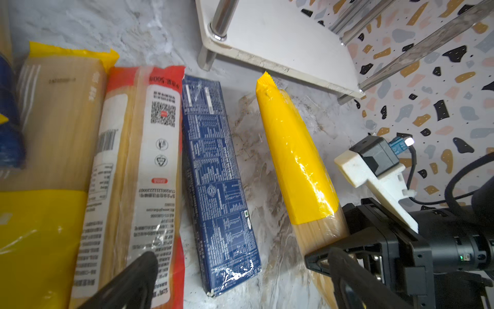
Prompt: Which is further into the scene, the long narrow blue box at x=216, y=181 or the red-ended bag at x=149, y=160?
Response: long narrow blue box

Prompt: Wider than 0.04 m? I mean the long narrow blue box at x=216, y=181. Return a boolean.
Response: true

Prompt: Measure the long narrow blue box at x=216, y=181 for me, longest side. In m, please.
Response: 0.26

